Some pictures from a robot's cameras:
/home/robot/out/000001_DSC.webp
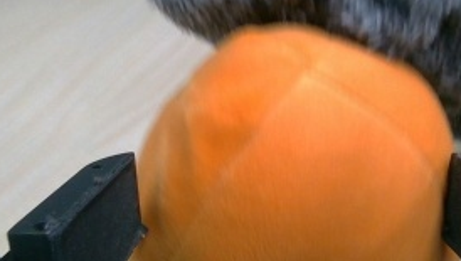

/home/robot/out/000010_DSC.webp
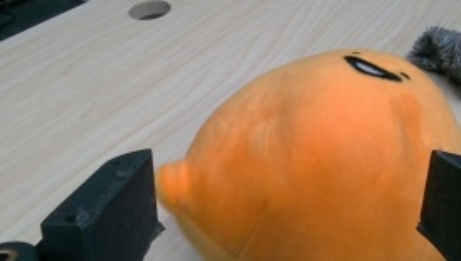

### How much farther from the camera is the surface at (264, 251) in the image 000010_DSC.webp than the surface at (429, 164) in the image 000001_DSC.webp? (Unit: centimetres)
4.9

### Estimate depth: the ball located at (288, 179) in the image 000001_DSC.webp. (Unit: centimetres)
7.5

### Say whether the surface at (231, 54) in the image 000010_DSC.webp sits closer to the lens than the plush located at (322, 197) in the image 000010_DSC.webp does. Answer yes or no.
no

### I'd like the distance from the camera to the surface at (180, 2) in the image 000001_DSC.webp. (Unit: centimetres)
12.0

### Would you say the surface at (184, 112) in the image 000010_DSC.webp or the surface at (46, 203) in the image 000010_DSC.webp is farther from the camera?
surface at (184, 112) in the image 000010_DSC.webp

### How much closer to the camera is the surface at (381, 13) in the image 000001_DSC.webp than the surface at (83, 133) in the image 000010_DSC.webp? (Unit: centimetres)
19.4

